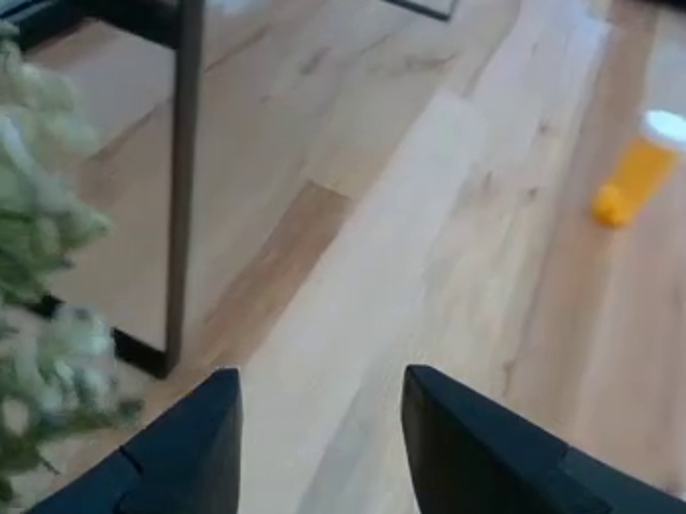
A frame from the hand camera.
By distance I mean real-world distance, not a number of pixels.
**Question:** dist the point at (x=225, y=38) to the point at (x=135, y=343)?
**Answer:** ~263 mm

**Question:** distance from the point at (x=403, y=172) to the point at (x=580, y=58)?
**Answer:** ~246 mm

**Question:** Tell me the distance from the viewpoint to the point at (x=403, y=172).
**Answer:** ~371 mm

